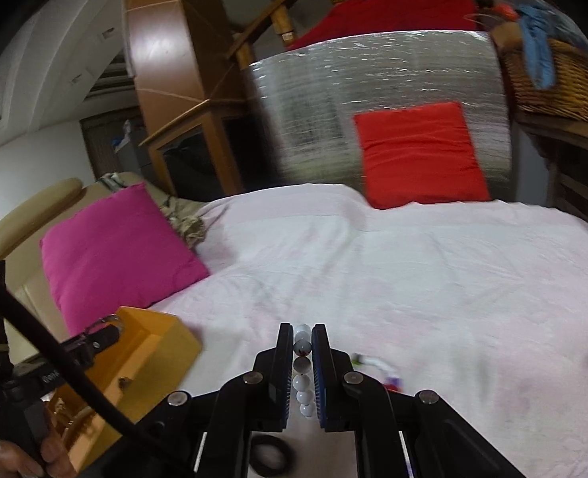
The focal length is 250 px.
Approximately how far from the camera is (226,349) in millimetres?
280

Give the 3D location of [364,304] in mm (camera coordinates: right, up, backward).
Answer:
(88, -81, -289)

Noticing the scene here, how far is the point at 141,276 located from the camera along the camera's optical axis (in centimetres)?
44.0

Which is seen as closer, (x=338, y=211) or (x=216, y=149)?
(x=338, y=211)

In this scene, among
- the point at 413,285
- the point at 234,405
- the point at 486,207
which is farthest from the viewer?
the point at 486,207

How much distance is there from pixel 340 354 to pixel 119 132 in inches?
208.02

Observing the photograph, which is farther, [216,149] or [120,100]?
[120,100]

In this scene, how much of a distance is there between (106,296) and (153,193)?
21.82 inches

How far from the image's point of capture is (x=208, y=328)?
0.33 m

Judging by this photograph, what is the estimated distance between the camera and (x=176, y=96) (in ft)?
2.57

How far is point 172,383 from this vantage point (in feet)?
0.75

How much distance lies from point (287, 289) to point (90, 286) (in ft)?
1.35

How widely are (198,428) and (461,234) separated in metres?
0.47

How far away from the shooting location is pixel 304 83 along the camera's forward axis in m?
0.81

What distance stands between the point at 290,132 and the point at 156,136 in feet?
1.89

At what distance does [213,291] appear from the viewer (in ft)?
1.43

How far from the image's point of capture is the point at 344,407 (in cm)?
6.3

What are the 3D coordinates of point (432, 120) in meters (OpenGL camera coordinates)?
(0.454, 0.412, -0.657)

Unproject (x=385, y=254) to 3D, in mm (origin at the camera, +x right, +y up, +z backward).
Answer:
(153, -24, -390)

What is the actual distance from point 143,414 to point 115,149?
500.2cm

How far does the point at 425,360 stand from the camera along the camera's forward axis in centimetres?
18.8

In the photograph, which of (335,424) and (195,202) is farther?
(195,202)

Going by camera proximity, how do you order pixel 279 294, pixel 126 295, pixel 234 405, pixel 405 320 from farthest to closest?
1. pixel 126 295
2. pixel 279 294
3. pixel 405 320
4. pixel 234 405
